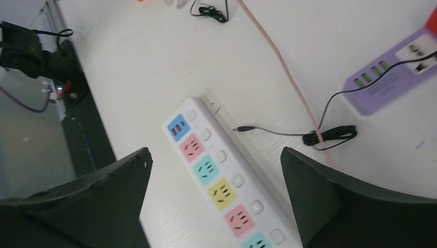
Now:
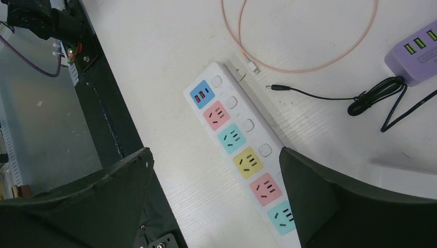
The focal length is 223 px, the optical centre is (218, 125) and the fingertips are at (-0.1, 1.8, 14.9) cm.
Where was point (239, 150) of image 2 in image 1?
[213, 181]
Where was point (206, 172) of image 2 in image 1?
[184, 204]
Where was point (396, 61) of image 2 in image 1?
[350, 94]
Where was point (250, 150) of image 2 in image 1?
[224, 181]
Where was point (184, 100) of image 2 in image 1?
[162, 133]
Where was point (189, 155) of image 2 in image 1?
[168, 188]
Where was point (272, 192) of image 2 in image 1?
[246, 224]
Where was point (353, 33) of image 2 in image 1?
[313, 70]
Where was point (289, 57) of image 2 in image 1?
[259, 91]
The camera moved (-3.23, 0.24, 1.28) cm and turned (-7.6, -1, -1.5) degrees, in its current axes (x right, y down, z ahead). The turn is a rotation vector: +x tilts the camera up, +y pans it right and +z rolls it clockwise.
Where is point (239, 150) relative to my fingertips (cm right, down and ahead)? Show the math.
Same point in image 1: (213, 181)
Lens distortion: small
With the camera's turn undone = (213, 181) rotated by (7.6, 1, 1.5) degrees = (216, 150)
Shift in x = 216 − 239 = -23 px
Pixels from centre = 216 − 218 = -2 px
Depth = (focal length × move right − pixels from centre × move ahead) ÷ shift = (223 × (-3.23) − (-2) × 1.28) ÷ (-23) = (-720.29 − (-2.56)) ÷ (-23) = -717.73 ÷ (-23) = 31.2 cm
Right of the camera = (x − centre x) × depth ÷ focal length = (239 − 218) × 31.2 ÷ 223 = 2.9 cm
Down from the camera = (y − centre y) × depth ÷ focal length = (150 − 125) × 31.2 ÷ 223 = 3.5 cm
Offset = (right, down, depth) − fingertips = (2.9, 3.5, 31.2) − (-0.1, 1.8, 14.9) = (3.0, 1.7, 16.3) cm
Between the fingers? no
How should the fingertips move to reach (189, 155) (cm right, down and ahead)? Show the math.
Same point in image 1: (168, 188)
Lens distortion: small
With the camera's turn undone = (168, 188) rotated by (7.6, 1, 1.5) degrees = (172, 156)
Shift in x = 172 − 189 = -17 px
Pixels from centre = 172 − 218 = -46 px
Depth = (focal length × move right − pixels from centre × move ahead) ÷ shift = (223 × (-3.23) − (-46) × 1.28) ÷ (-17) = (-720.29 − (-58.88)) ÷ (-17) = -661.41 ÷ (-17) = 38.9 cm
Right of the camera = (x − centre x) × depth ÷ focal length = (189 − 218) × 38.9 ÷ 223 = -5.1 cm
Down from the camera = (y − centre y) × depth ÷ focal length = (155 − 125) × 38.9 ÷ 223 = 5.2 cm
Offset = (right, down, depth) − fingertips = (-5.1, 5.2, 38.9) − (-0.1, 1.8, 14.9) = (-5.0, 3.4, 24.0) cm
Between the fingers? no
